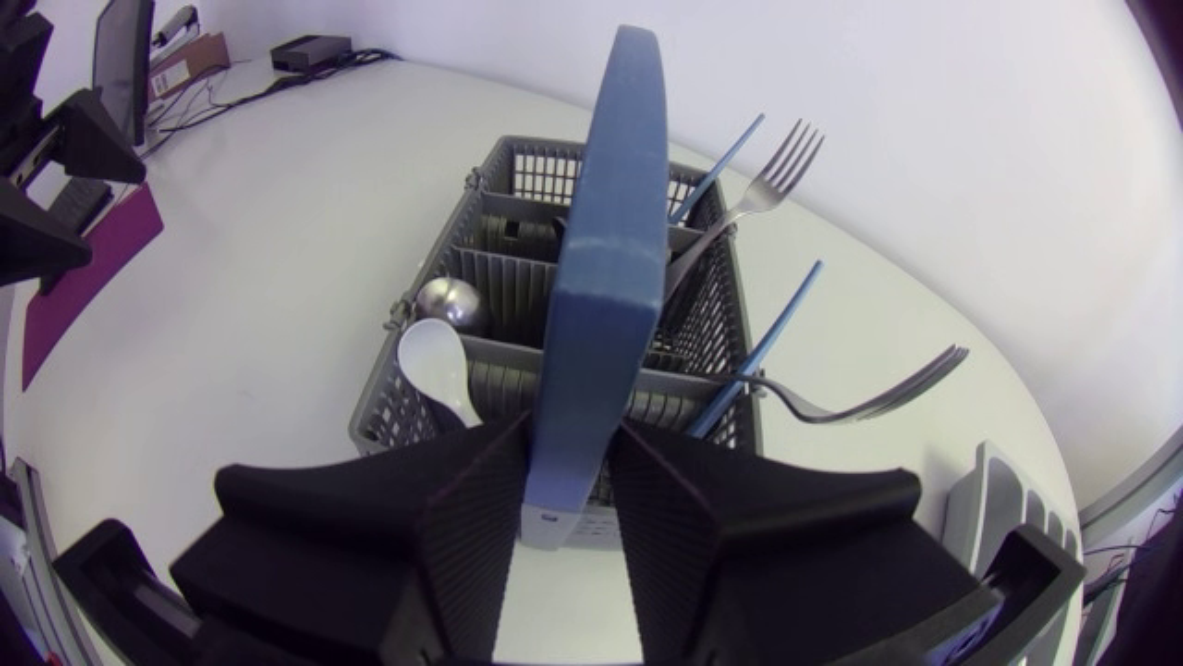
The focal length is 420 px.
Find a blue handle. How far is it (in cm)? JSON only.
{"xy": [607, 221], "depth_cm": 6.7}
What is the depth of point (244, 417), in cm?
22.9
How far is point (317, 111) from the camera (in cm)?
53.5
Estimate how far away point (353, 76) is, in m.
0.640
